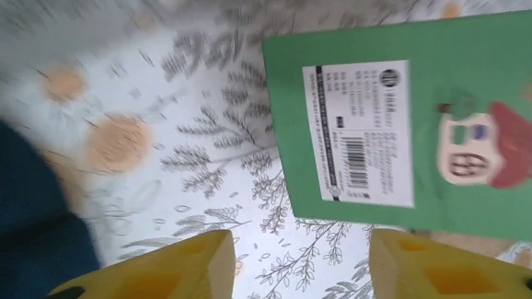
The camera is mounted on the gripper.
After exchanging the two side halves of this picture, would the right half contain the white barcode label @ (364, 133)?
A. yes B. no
B
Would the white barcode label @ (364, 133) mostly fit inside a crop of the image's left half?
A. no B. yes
A
